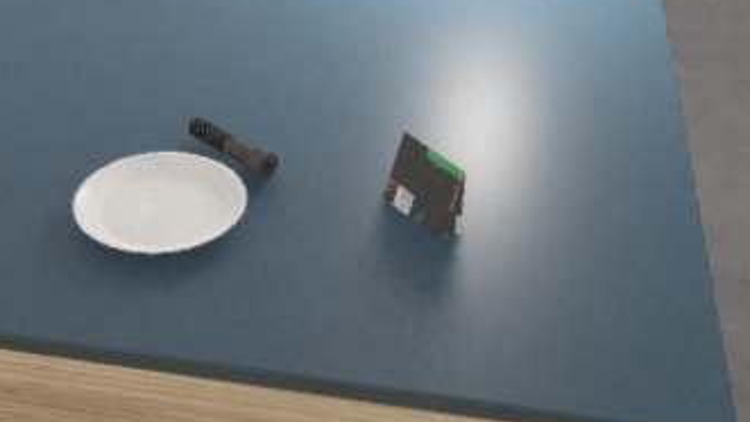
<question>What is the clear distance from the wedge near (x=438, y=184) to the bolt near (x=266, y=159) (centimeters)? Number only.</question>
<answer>10.3</answer>
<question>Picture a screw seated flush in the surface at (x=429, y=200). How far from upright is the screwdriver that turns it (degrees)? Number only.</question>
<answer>71</answer>
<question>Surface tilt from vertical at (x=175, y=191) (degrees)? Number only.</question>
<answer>90</answer>
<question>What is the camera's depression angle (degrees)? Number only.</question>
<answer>36</answer>
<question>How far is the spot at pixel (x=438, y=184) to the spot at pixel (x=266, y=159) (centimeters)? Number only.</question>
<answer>16.5</answer>
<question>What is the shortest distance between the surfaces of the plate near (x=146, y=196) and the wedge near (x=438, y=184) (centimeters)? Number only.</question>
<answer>12.7</answer>
